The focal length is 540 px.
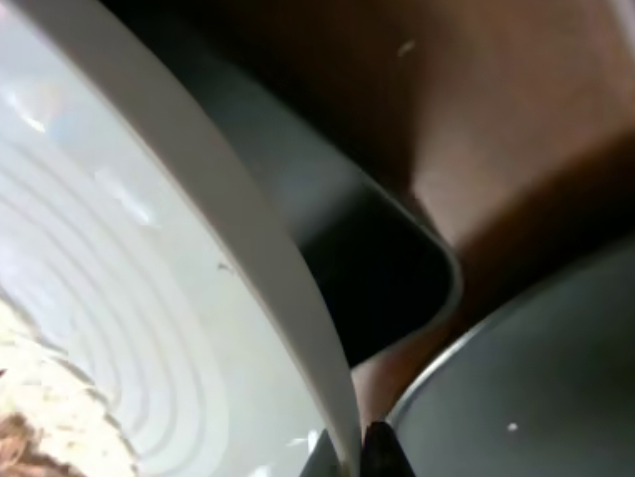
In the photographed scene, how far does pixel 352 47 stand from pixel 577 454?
0.289 m

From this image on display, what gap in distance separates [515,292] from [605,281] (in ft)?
0.125

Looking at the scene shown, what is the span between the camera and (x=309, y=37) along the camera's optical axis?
0.511 ft

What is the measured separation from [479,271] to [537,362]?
0.070m

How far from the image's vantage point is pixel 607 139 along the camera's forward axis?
0.176m

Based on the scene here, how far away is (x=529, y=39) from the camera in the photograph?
15.5cm

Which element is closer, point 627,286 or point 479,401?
point 627,286

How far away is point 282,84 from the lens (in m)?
0.164

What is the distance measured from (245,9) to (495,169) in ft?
0.314

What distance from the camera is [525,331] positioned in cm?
23.3

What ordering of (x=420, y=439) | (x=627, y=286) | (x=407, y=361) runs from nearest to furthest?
(x=627, y=286)
(x=407, y=361)
(x=420, y=439)

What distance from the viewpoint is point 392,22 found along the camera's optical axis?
0.501 ft

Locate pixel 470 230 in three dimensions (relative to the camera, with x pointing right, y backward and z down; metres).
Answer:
(0.059, -0.202, -0.003)

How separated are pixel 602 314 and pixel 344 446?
19.4cm

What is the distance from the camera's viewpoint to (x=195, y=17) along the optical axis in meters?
0.151

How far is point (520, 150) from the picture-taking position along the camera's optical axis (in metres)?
0.180

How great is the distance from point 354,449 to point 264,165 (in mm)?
114

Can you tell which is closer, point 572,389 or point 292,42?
point 292,42

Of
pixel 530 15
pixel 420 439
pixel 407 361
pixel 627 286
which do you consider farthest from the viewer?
pixel 420 439

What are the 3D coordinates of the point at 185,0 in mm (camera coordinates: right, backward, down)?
(-34, -149, -63)

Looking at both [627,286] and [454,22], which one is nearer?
[454,22]

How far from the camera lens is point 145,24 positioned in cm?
15.1

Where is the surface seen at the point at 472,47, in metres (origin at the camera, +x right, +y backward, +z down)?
(0.046, -0.157, -0.056)
